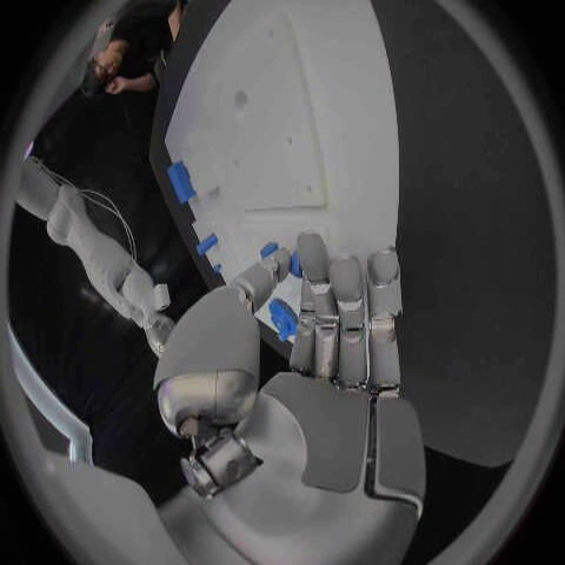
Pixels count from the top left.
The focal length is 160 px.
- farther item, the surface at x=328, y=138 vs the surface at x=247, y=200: The surface at x=247, y=200.
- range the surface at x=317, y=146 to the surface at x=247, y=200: 91 mm.
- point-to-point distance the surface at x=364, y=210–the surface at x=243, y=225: 153 mm.
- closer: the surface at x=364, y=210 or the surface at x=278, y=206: The surface at x=364, y=210.
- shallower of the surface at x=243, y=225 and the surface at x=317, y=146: The surface at x=317, y=146.
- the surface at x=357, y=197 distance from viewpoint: 95 mm.
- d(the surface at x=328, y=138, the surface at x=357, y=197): 37 mm.
